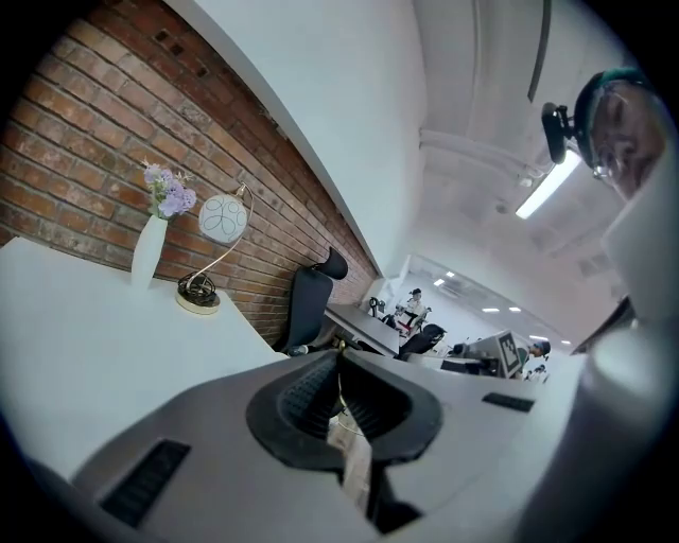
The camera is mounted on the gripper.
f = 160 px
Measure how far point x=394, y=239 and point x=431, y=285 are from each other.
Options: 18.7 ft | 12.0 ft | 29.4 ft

12.0 ft

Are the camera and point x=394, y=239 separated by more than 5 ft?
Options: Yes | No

Yes

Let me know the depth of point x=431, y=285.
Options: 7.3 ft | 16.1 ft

16.1 ft

